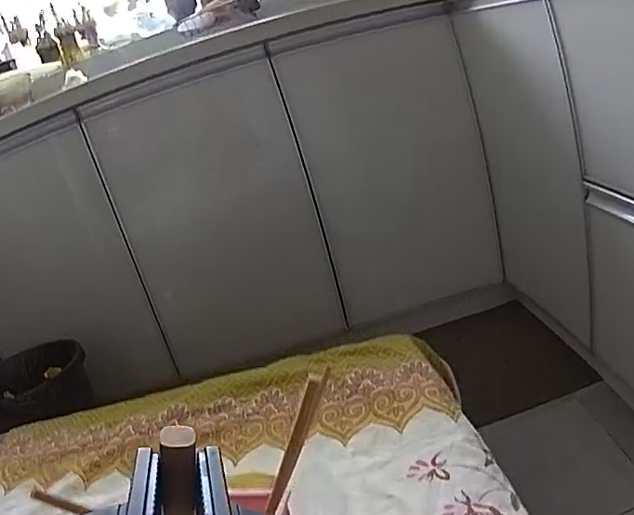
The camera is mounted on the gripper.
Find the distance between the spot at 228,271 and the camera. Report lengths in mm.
1213 millimeters
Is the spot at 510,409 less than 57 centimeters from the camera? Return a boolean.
false
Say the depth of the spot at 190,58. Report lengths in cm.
106.9 centimeters
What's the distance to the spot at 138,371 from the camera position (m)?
1.245 meters
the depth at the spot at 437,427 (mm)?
570 millimeters
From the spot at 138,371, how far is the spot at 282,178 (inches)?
21.4 inches
